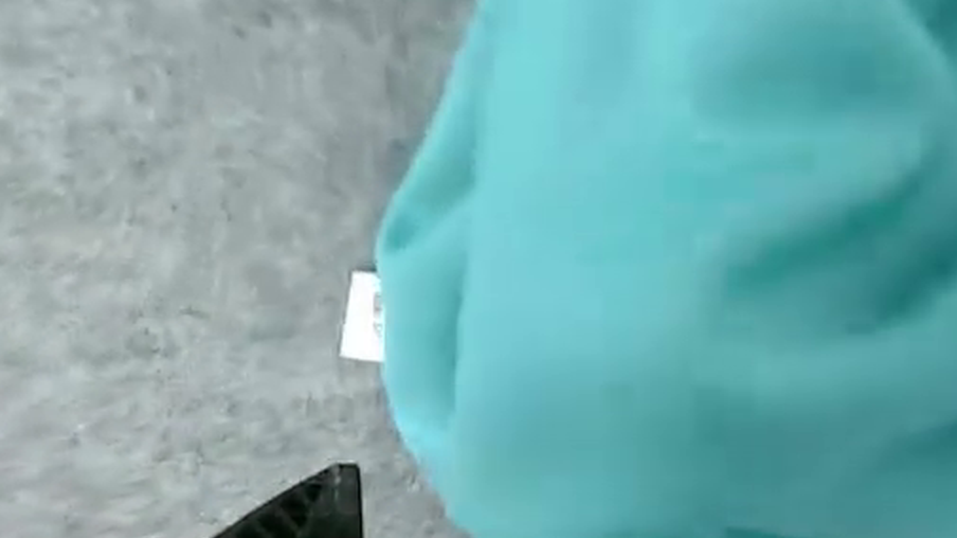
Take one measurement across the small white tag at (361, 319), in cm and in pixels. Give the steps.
Real size ≈ 1.6 cm
Opposite edges: (361, 271), (361, 360)
Size in pixels = 360 − 271 = 89 px
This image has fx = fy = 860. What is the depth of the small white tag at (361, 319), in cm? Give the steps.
Depth = focal length × real size / size in pixels = 860 × 1.6 / 89 = 15.5 cm
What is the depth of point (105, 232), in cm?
14.3
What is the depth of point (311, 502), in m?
0.123
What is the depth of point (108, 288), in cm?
14.7
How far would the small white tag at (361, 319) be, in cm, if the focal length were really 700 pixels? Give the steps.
Depth = focal length × real size / size in pixels = 700 × 1.6 / 89 = 12.6 cm
